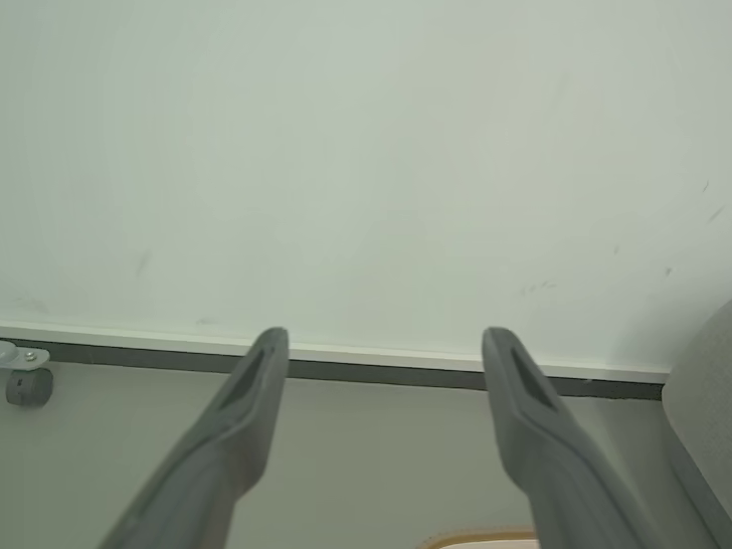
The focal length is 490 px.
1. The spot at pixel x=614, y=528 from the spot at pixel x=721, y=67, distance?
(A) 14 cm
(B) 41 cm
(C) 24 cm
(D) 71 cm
(D)
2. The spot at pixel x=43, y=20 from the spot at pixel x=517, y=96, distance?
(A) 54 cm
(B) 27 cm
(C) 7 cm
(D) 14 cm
(A)
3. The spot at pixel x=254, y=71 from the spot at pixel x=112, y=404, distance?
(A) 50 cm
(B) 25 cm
(A)
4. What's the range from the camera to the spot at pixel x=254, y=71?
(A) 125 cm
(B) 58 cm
(B)
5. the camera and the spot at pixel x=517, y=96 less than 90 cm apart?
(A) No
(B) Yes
(B)
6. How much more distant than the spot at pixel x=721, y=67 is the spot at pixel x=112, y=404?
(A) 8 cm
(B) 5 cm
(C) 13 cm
(C)
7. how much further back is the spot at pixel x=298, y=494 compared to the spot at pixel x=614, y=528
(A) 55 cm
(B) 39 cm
(A)
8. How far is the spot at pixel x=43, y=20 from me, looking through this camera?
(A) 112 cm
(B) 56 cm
(B)
